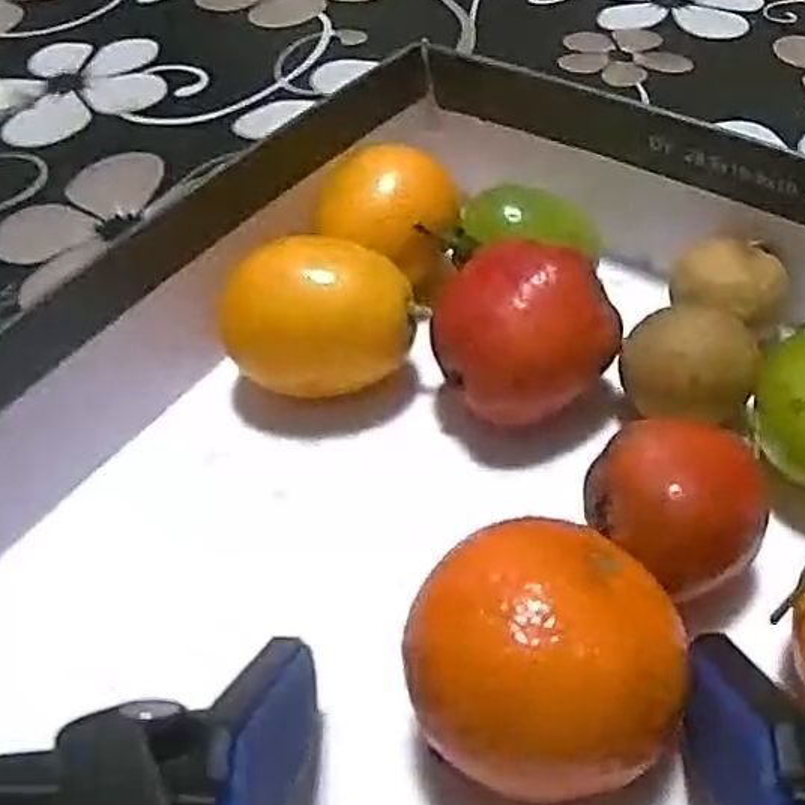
Input: At what distance from the camera does the shallow black-walled box appear? Roughly is fine.
Output: 0.22 m
Input: How wide is the big red fruit located at x=526, y=328 where the fingers would close on it? Roughly is fine.
Output: 0.03 m
Input: Please determine how far apart the big red fruit located at x=526, y=328 and the small red fruit located at x=679, y=505 are. Roughly is fine.
Output: 0.05 m
Input: Which is at less depth: the big red fruit located at x=526, y=328 or the small red fruit located at x=679, y=505?
Output: the small red fruit
